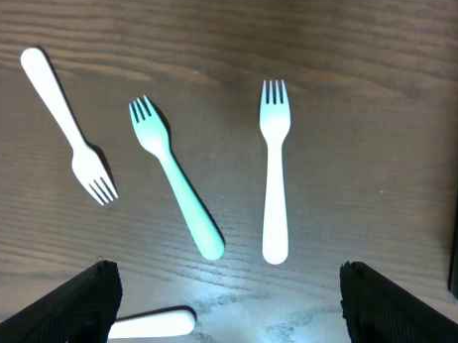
Question: If this photo were flipped vertically, would the white handle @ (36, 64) appear on the left or right side of the gripper?
Answer: Left

Question: Seen from the wrist camera, should the robot steer its gripper right or left to approach the white handle?
Answer: Left

